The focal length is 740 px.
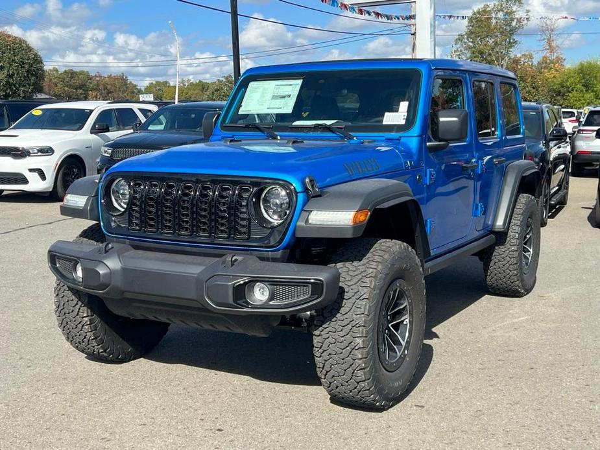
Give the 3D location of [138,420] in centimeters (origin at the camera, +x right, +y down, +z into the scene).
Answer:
(-86, 104, 393)

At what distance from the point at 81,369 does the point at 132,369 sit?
32 centimetres

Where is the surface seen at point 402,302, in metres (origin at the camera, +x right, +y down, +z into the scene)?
(0.59, 0.44, 4.23)

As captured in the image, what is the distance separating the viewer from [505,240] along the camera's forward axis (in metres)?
6.21

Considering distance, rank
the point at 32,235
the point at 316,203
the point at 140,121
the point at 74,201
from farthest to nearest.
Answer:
the point at 140,121
the point at 32,235
the point at 74,201
the point at 316,203

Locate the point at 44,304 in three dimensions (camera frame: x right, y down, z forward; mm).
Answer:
(-2158, 671, 6238)

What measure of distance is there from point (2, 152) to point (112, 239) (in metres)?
9.48

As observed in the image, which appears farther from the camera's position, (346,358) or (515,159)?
(515,159)

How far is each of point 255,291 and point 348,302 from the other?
1.61 feet

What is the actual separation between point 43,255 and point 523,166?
5264 millimetres

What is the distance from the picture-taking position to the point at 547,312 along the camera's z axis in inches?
239

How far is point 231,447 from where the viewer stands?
11.8 feet

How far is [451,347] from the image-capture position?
16.9ft

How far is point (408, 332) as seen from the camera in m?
4.26

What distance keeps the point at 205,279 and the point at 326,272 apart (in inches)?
23.6

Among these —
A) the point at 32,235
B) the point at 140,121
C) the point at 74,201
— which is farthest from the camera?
the point at 140,121

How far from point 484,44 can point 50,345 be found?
65456mm

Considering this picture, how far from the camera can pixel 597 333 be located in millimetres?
5465

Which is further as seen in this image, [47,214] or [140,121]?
[140,121]

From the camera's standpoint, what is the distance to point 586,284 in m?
7.03

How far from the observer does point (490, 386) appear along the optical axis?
4.42 metres

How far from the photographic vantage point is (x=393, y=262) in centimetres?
395

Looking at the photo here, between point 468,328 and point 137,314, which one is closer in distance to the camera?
point 137,314
